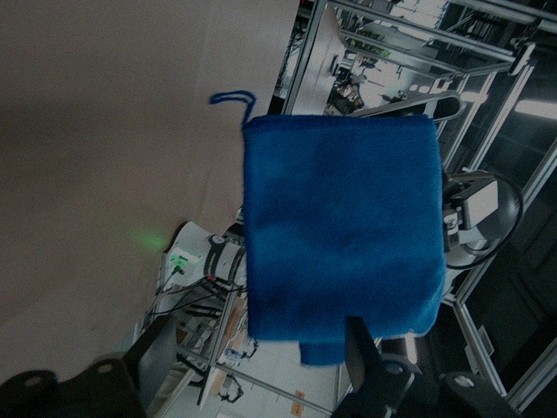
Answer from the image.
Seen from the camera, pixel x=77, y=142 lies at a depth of 0.485 m.
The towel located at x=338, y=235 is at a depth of 0.173 m.
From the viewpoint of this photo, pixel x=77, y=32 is 0.418 m away.
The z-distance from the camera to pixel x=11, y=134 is 0.385 m.
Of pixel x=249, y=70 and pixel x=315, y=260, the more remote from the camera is pixel x=249, y=70.
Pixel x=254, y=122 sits 0.168 m from the camera.
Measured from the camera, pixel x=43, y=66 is 0.392 m away.
